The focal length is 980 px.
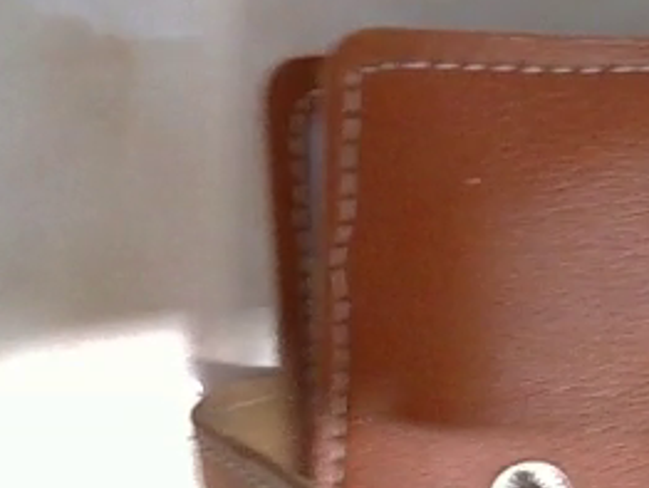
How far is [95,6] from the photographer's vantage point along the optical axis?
0.110m

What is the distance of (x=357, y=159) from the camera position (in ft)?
0.345

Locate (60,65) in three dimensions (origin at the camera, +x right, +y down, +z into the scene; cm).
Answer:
(-3.0, -2.1, 11.1)

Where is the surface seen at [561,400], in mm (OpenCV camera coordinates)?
(28, 18, 115)

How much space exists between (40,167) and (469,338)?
0.177ft

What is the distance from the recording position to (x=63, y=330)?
0.122 meters

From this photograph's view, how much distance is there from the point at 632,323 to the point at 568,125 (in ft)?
0.082

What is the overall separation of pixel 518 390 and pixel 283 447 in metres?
0.029

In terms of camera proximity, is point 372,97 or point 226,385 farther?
point 226,385

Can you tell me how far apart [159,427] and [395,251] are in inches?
1.66

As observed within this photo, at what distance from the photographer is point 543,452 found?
0.385 feet

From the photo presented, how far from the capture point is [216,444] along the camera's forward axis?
0.389 feet

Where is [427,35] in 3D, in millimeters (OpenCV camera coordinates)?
(11, -22, 102)

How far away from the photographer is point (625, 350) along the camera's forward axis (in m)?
0.114

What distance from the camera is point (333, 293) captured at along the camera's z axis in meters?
0.110

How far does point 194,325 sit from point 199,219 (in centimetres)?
1.4

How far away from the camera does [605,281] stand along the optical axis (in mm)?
111

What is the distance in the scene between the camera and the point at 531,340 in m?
0.113

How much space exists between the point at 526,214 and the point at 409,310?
0.017 meters
